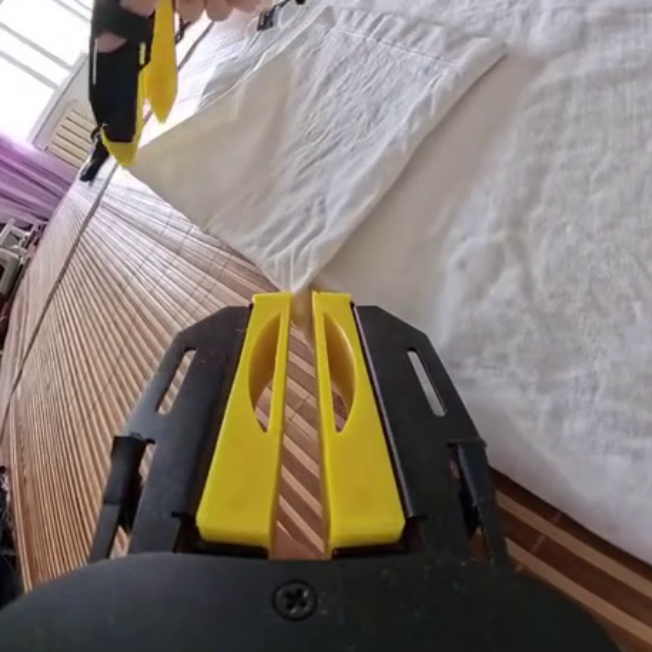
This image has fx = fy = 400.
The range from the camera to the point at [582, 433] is 4.8in.
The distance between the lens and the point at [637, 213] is 5.0in.
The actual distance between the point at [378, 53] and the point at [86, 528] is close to 19.3in.
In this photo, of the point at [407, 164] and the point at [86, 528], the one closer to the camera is the point at [407, 164].
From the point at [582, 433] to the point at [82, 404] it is 18.9in.
